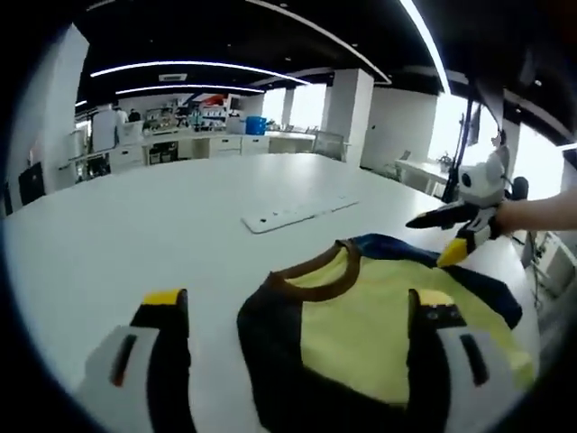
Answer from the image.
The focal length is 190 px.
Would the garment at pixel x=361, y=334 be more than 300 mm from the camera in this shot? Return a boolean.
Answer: False
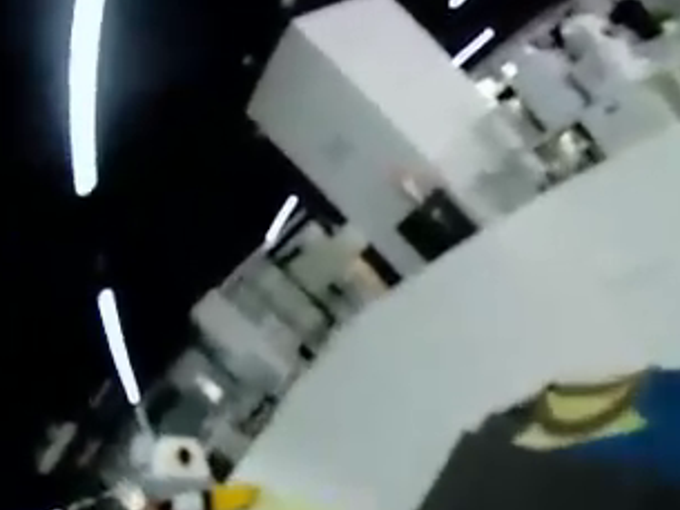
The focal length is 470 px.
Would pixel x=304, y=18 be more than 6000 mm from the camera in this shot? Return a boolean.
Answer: False
